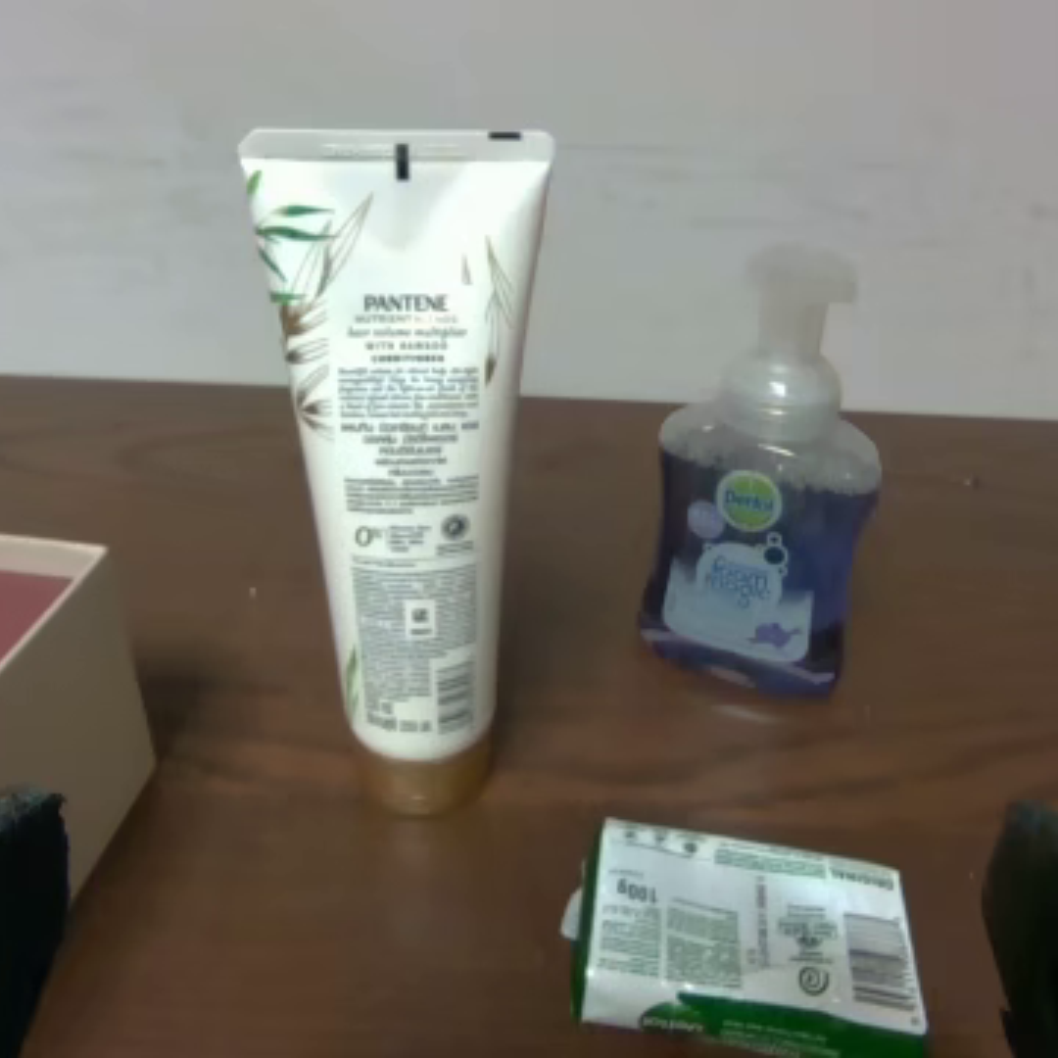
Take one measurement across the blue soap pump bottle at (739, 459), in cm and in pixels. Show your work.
Physical size: about 7.7 cm
Edges: (660, 444), (876, 487)
Size in the image = sqrt((876 - 660)^2 + (487 - 444)^2) = 220 px
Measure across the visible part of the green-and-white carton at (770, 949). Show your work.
Physical size: about 8.4 cm
Edges: (581, 917), (914, 974)
Size in the image = sqrt((914 - 581)^2 + (974 - 917)^2) = 338 px
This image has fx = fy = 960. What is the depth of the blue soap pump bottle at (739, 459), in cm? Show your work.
Depth = focal length * physical size / size in the image = 960 * 7.7 / 220 = 33.6 cm
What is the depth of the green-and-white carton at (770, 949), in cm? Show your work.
Depth = focal length * physical size / size in the image = 960 * 8.4 / 338 = 23.9 cm
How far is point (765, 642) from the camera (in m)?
0.361
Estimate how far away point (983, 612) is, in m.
0.425
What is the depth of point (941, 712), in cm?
36.6
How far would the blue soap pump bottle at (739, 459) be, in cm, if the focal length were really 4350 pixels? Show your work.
Depth = focal length * physical size / size in the image = 4350 * 7.7 / 220 = 152.2 cm
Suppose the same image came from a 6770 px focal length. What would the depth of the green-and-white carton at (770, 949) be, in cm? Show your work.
Depth = focal length * physical size / size in the image = 6770 * 8.4 / 338 = 168.2 cm
